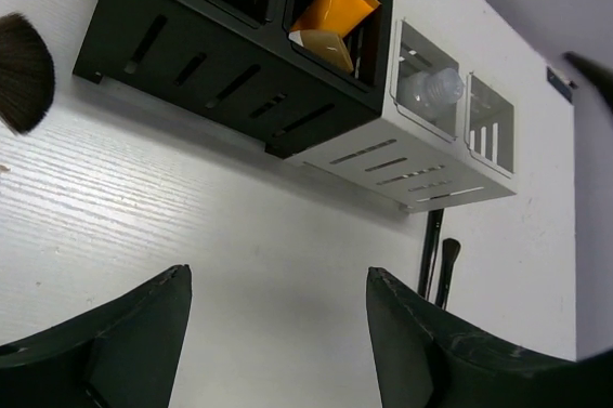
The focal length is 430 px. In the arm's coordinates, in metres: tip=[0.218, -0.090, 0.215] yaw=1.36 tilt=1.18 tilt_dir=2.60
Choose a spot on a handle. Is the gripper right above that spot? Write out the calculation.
Handle: pixel (450, 246)
Spot straight below the gripper: (116, 291)
Gap right in the picture ≈ 0.395 m
Gap up in the picture ≈ 0.065 m
Picture right, in the arm's axes = (cos(yaw), sin(yaw)) = (cos(1.36), sin(1.36)) = (0.209, 0.978)
Picture up, in the arm's axes = (-sin(yaw), cos(yaw)) = (-0.978, 0.209)
Move = gap right × picture right + gap up × picture up = 0.395 × (0.209, 0.978) + 0.065 × (-0.978, 0.209) = (0.019, 0.400) m
Target = tip + move = (0.218, -0.090) + (0.019, 0.400) = (0.237, 0.310) m
Distance to move = √(0.019² + 0.400²) = 0.400 m
Lined up (within 0.02 m)? 0.400 ≥ 0.02, so no
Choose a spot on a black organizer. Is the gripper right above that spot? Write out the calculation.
Black organizer: pixel (209, 50)
Spot straight below the gripper: (116, 291)
Gap right in the picture ≈ 0.014 m
Gap up in the picture ≈ 0.143 m
Picture right, in the arm's axes = (cos(yaw), sin(yaw)) = (cos(1.36), sin(1.36)) = (0.209, 0.978)
Picture up, in the arm's axes = (-sin(yaw), cos(yaw)) = (-0.978, 0.209)
Move = gap right × picture right + gap up × picture up = 0.014 × (0.209, 0.978) + 0.143 × (-0.978, 0.209) = (-0.137, 0.044) m
Target = tip + move = (0.218, -0.090) + (-0.137, 0.044) = (0.081, -0.046) m
Distance to move = √((-0.137)² + 0.044²) = 0.144 m
Lined up (within 0.02 m)? 0.144 ≥ 0.02, so no
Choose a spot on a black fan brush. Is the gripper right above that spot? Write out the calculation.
Black fan brush: pixel (8, 64)
Spot straight below the gripper: (116, 291)
Gap right in the picture ≈ -0.084 m
Gap up in the picture ≈ 0.148 m
Picture right, in the arm's axes = (cos(yaw), sin(yaw)) = (cos(1.36), sin(1.36)) = (0.209, 0.978)
Picture up, in the arm's axes = (-sin(yaw), cos(yaw)) = (-0.978, 0.209)
Move = gap right × picture right + gap up × picture up = -0.084 × (0.209, 0.978) + 0.148 × (-0.978, 0.209) = (-0.162, -0.051) m
Target = tip + move = (0.218, -0.090) + (-0.162, -0.051) = (0.056, -0.141) m
Distance to move = √((-0.162)² + (-0.051)²) = 0.170 m
Lined up (within 0.02 m)? 0.170 ≥ 0.02, so no
